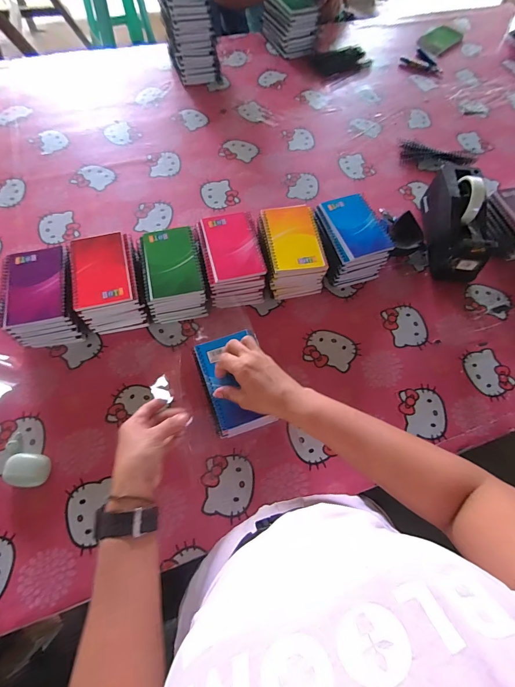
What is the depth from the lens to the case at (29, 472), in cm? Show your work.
Edge pixels: (2, 469), (51, 469)
Physical size across the line of sight ≈ 6.6 cm
Size in the image = 51 - 2 = 49 px
Focal length ≈ 330 px
Depth = focal length × physical size / size in the image = 330 × 6.6 / 49 = 44.4 cm
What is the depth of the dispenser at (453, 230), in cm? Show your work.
Edge pixels: (448, 163), (464, 282)
Physical size across the line of sight ≈ 22.2 cm
Size in the image = √((464 - 448)² + (282 - 163)²) = 120 px
Depth = focal length × physical size / size in the image = 330 × 22.2 / 120 = 61.0 cm
